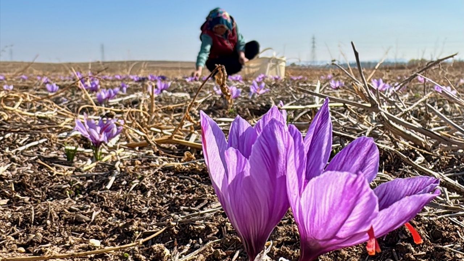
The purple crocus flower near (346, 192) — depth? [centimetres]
27.4cm.
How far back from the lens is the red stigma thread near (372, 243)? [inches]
10.6in.
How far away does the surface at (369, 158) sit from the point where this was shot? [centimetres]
30.0cm.
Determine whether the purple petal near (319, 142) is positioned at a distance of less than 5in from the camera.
No.
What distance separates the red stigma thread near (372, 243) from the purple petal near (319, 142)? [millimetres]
56mm.
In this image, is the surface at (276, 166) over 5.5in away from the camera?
Yes.
